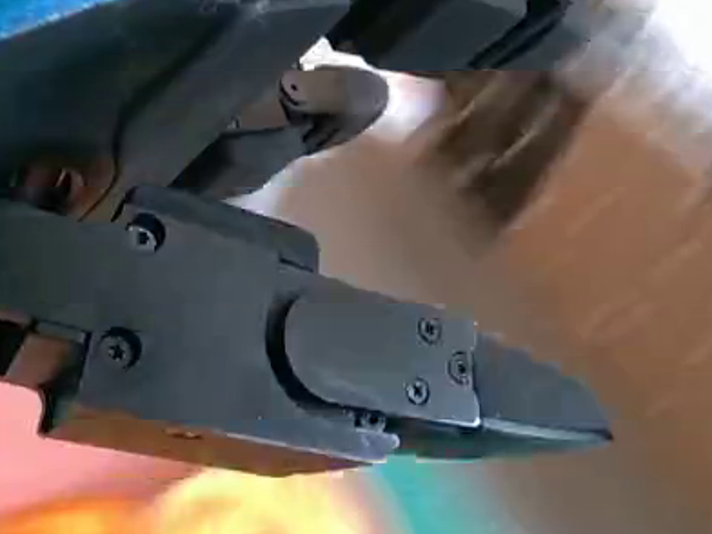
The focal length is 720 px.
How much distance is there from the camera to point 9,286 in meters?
0.07

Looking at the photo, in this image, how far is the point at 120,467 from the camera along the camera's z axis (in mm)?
310

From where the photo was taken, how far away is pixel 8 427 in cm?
27.0

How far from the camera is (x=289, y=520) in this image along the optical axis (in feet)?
0.95

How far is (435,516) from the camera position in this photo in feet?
1.53

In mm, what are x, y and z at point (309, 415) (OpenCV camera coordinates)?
(-6, 19, 92)

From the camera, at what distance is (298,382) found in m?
0.09

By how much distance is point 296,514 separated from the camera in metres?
0.29

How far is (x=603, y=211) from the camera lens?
2.47 m

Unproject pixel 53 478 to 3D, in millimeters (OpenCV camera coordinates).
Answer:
(-124, 87, 288)

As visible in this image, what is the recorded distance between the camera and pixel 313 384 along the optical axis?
0.298ft
